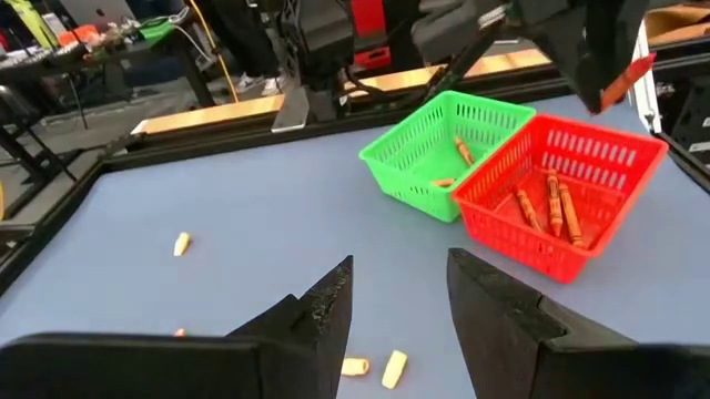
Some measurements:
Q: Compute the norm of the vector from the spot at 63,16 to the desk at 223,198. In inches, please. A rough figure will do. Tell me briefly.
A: Somewhere around 87 in.
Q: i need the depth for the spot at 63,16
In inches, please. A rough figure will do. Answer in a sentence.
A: The spot at 63,16 sits about 74 in away.
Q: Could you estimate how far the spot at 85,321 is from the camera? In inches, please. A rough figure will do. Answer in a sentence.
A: The camera is 13 in from the spot at 85,321.
